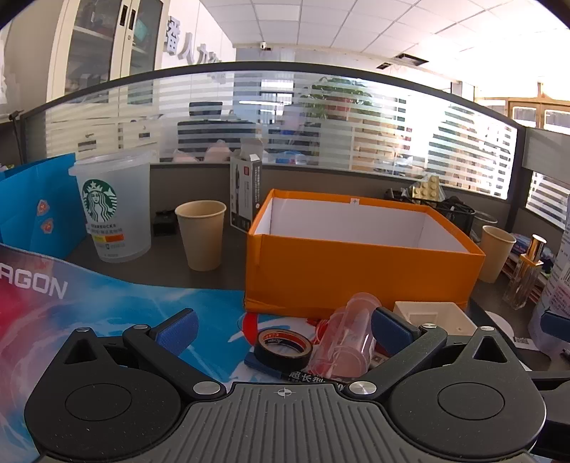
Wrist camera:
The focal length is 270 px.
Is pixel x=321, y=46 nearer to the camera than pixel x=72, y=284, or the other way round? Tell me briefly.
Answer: Pretty sure it's pixel x=72, y=284.
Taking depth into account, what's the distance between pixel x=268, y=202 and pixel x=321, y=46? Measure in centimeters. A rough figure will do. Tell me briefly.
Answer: Just about 488 centimetres.
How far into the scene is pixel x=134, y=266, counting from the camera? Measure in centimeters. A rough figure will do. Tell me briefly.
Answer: I'd estimate 39 centimetres.
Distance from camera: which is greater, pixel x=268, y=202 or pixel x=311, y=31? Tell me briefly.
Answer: I think pixel x=311, y=31.
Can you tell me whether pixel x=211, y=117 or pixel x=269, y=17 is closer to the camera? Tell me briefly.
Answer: Pixel x=211, y=117 is closer.
